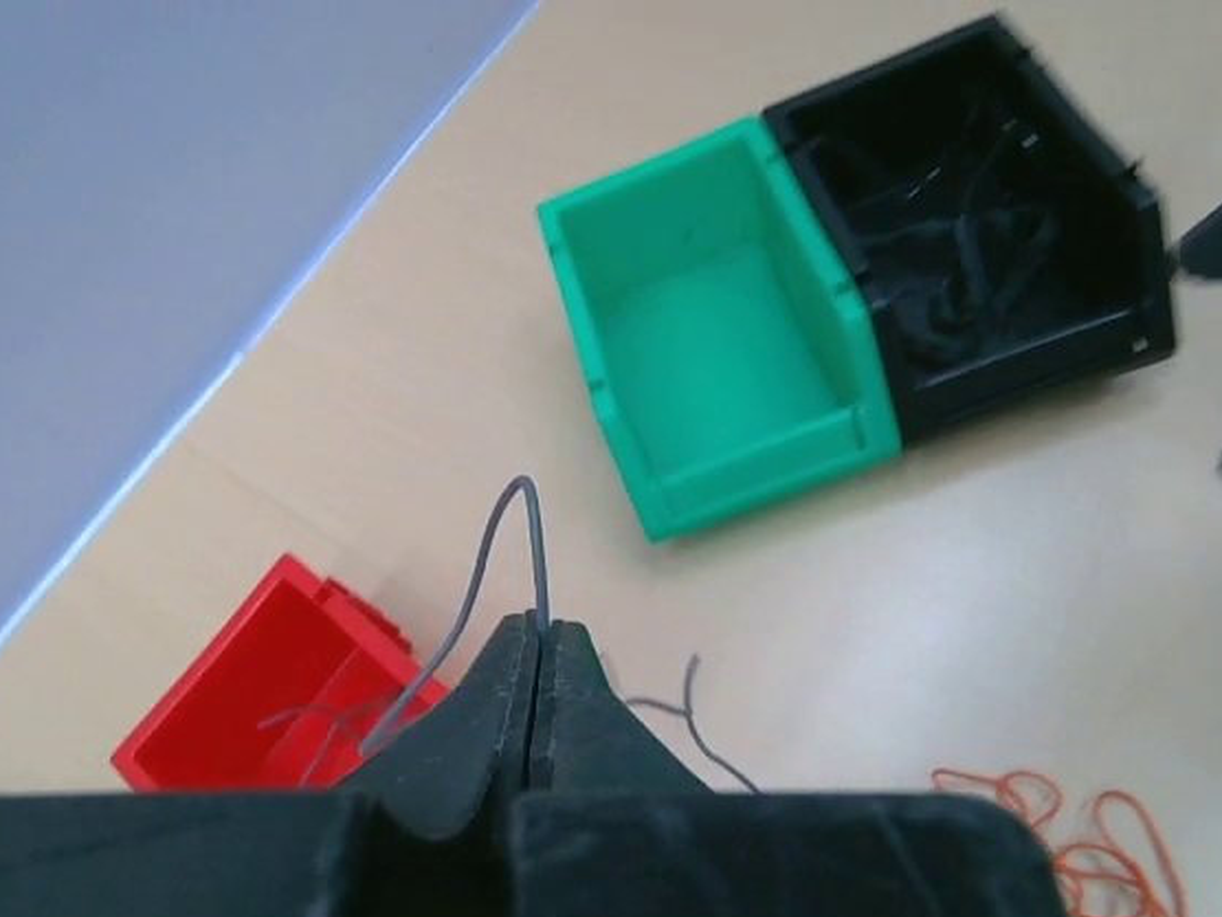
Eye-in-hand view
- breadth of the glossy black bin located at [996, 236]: 11.7 centimetres
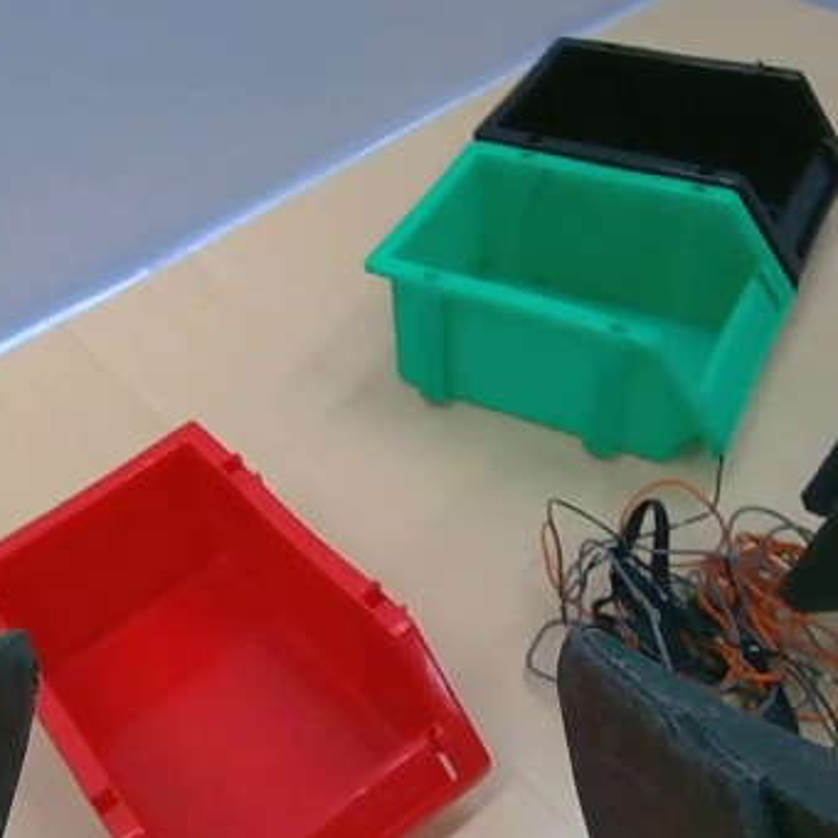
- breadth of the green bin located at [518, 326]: 13.3 centimetres
